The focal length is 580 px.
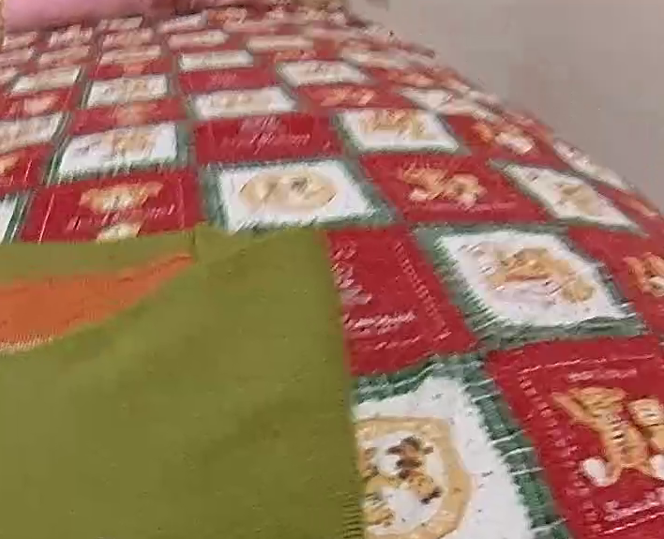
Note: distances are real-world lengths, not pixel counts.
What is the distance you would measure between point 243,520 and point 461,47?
1842 millimetres

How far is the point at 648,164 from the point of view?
1283mm

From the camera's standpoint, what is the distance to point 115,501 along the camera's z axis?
0.131 m

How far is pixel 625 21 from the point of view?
49.32 inches

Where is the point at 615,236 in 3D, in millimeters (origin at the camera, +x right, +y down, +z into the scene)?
(168, -28, 315)

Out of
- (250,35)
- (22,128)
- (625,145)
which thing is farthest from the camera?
(625,145)

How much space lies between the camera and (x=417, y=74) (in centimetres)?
63.2

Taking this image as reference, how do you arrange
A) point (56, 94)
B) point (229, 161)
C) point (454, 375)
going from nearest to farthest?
point (454, 375) < point (229, 161) < point (56, 94)

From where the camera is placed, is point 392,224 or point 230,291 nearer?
point 230,291

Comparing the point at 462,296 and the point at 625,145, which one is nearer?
the point at 462,296

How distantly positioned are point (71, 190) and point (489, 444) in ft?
0.850

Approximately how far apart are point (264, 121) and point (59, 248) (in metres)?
0.211

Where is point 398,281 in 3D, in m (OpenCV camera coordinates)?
(0.027, 0.004, 0.239)

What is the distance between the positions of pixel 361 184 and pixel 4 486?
0.804ft

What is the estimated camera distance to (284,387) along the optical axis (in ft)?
0.565

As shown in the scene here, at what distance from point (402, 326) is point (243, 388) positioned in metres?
0.070

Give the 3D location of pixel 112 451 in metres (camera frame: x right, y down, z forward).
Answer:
(-0.060, 0.049, 0.145)

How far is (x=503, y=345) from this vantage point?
0.209 m

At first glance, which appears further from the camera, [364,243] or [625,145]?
[625,145]

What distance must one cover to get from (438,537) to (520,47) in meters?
1.844

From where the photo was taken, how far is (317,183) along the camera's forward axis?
32.2 cm

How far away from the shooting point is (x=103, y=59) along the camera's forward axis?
2.147ft

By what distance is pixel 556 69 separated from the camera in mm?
1556
